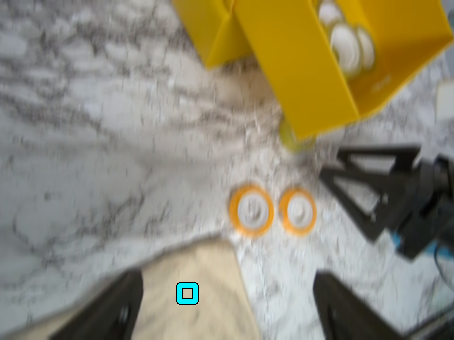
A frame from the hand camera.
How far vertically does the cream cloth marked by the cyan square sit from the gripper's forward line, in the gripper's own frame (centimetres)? down: 9.5
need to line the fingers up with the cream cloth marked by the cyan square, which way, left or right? left
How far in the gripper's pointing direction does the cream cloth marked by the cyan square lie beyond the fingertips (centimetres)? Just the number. 5.5
